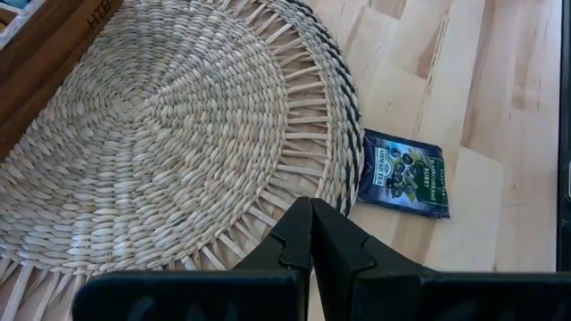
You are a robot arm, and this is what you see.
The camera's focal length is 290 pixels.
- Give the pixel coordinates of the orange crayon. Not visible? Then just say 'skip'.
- skip
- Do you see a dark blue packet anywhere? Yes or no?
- yes
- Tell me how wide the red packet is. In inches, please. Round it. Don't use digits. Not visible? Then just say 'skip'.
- skip
